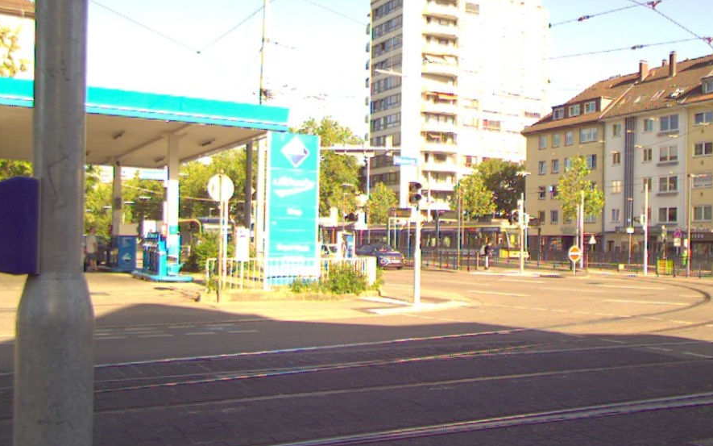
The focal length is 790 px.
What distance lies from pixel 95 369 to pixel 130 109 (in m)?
15.4

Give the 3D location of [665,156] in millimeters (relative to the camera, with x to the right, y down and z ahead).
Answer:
(28824, -5890, 72739)

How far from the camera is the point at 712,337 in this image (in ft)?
36.8

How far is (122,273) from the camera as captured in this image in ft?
84.9

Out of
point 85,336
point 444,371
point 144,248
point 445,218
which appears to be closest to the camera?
point 444,371

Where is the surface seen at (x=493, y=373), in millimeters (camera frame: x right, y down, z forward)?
(1390, 1467, 7956)

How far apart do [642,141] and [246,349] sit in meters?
72.7

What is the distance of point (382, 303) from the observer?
17600mm

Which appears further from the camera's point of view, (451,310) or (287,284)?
(287,284)

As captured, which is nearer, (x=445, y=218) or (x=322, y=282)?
(x=322, y=282)

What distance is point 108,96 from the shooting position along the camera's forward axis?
22.1 m

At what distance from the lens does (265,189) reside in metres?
19.8

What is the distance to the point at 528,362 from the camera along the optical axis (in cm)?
867

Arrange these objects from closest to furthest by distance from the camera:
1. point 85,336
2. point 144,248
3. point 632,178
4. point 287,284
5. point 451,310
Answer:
point 85,336, point 451,310, point 287,284, point 144,248, point 632,178

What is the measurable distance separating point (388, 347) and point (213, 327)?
13.1 ft

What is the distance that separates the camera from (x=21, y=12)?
5.62 feet

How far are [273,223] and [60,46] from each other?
18.1 m

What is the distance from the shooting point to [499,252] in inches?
1987

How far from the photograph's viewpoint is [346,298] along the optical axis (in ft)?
60.6

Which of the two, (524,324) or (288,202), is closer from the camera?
(524,324)

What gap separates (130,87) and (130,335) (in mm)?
12474

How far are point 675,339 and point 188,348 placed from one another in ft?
21.8

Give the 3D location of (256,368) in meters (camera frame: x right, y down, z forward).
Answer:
(-1.02, 1.44, 8.20)
